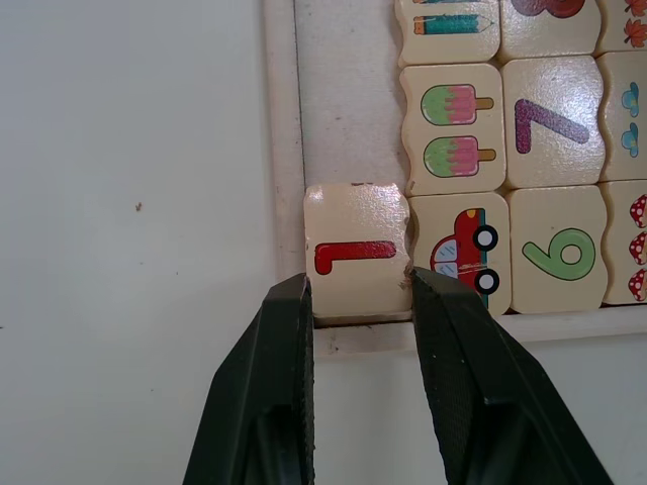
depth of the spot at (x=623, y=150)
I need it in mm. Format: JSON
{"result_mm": 111}
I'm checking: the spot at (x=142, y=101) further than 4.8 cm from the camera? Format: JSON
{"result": true}
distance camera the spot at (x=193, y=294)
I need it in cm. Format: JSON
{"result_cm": 11.4}
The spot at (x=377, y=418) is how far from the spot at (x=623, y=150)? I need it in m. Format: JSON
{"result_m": 0.104}
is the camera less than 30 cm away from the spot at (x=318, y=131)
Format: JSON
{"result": true}
